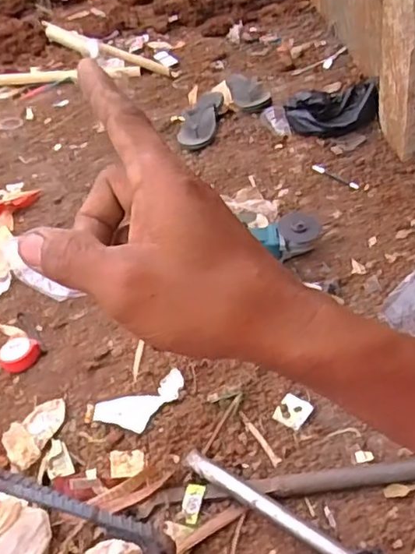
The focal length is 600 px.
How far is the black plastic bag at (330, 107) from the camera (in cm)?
157.9
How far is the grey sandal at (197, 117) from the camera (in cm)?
166.9
